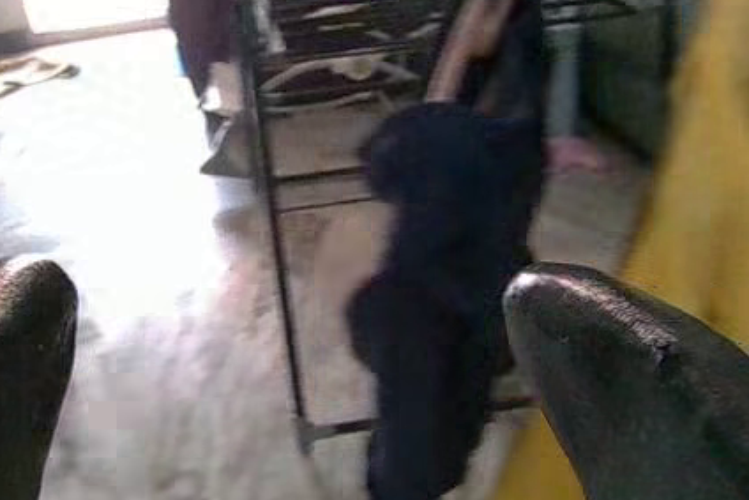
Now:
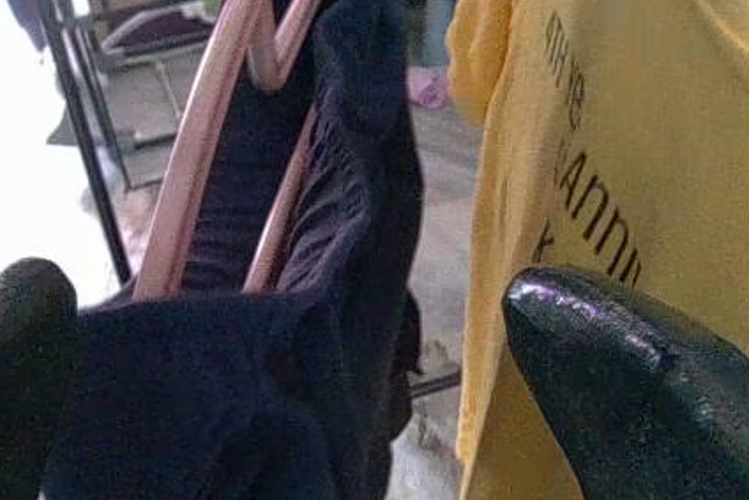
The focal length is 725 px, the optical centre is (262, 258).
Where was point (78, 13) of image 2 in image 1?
[277, 50]
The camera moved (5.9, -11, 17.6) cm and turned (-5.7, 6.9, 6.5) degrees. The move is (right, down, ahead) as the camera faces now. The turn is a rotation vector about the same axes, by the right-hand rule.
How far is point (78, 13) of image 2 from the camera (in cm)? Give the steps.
Same point in image 1: (277, 50)
Lens distortion: small
With the camera's turn undone = (277, 50) rotated by (5.7, -6.9, -6.5) degrees = (160, -28)
Disparity in x = 160 − 78 = 82 px
Pixels from centre = 160 − 262 = -102 px
Depth = (focal length × move right − pixels from centre × move ahead) / disparity = (725 × 5.9 − (-102) × 17.6) / 82 = (4277.5 − (-1795.2)) / 82 = 6072.7 / 82 = 74.1 cm
